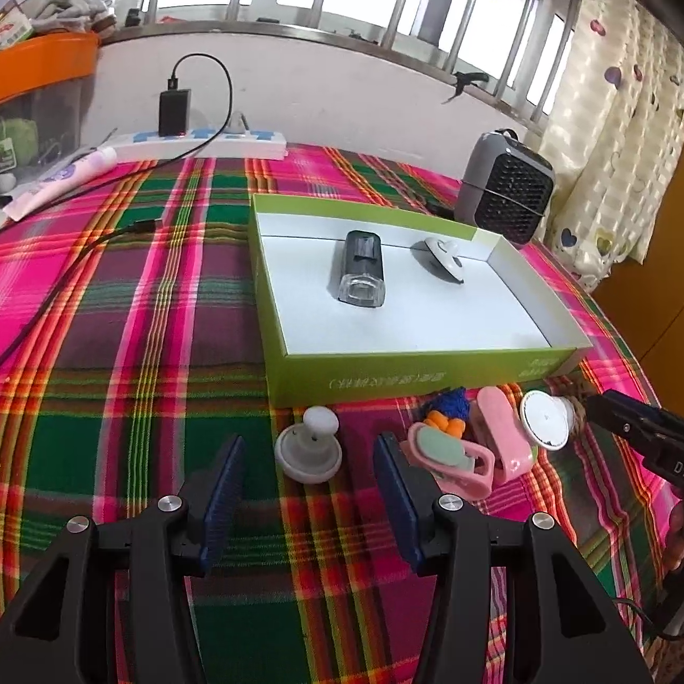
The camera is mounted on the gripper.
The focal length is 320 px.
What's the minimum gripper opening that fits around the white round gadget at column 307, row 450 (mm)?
24 mm

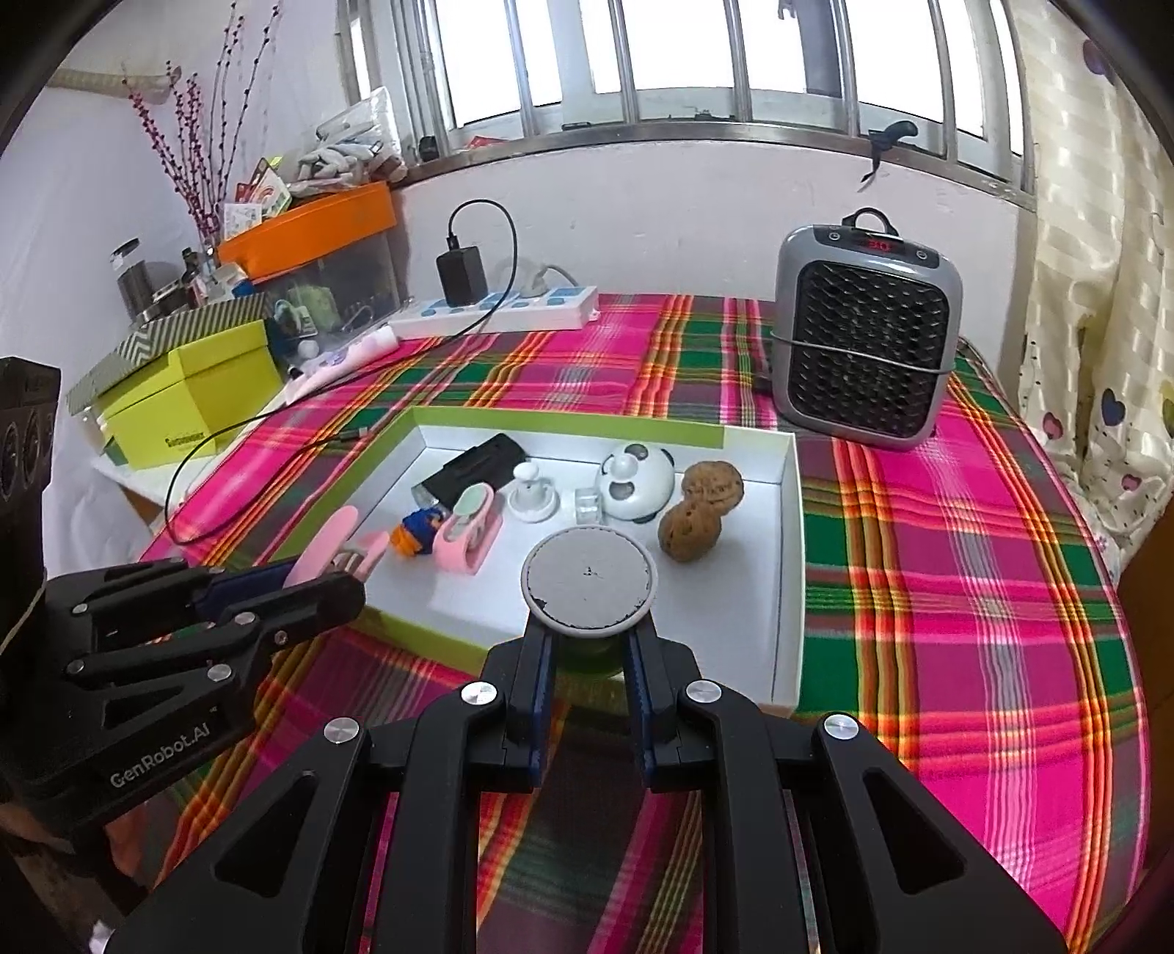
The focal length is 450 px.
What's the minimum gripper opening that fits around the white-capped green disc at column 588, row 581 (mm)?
33 mm

